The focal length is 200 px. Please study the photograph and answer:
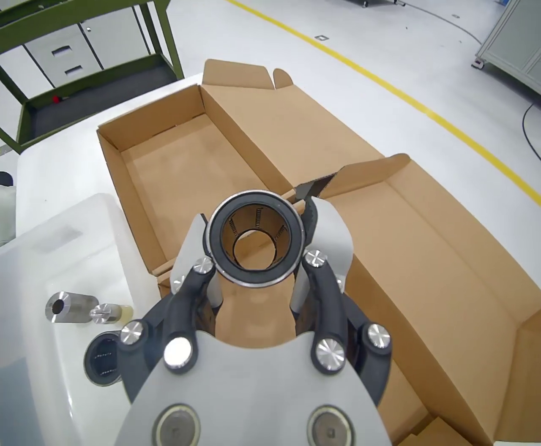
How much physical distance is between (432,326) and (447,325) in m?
0.027

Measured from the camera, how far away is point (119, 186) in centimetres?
30.8

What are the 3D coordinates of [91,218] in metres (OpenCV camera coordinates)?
(-0.238, 0.006, 0.271)

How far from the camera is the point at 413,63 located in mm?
1740

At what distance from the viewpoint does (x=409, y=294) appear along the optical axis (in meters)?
0.221

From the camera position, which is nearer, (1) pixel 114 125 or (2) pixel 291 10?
(1) pixel 114 125

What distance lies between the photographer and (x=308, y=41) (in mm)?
1896

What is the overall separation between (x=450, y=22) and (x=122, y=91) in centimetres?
421.4

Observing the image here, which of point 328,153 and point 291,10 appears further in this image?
point 291,10

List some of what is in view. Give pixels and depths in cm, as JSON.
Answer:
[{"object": "small silver pin", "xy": [102, 313], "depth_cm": 23.3}, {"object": "black-rimmed cylindrical bearing", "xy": [255, 245], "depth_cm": 30.0}, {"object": "silver sleeve", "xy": [69, 308], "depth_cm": 23.6}]

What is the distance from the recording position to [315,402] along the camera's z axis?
0.049 meters

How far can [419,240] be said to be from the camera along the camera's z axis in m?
0.295

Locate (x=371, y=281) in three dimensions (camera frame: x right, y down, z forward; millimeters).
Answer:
(123, 76, 227)

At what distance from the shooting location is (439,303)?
22.8 centimetres

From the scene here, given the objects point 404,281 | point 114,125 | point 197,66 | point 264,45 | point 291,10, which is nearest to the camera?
point 404,281

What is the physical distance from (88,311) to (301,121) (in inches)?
19.13

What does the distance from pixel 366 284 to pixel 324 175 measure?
0.561 feet

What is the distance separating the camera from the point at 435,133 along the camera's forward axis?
1283 mm
